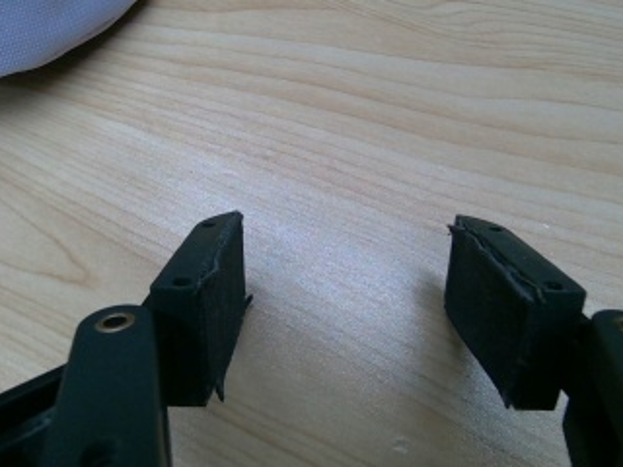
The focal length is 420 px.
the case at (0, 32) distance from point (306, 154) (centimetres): 9.7
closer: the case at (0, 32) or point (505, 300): point (505, 300)
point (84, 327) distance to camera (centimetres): 6.3
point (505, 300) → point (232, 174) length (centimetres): 8.4
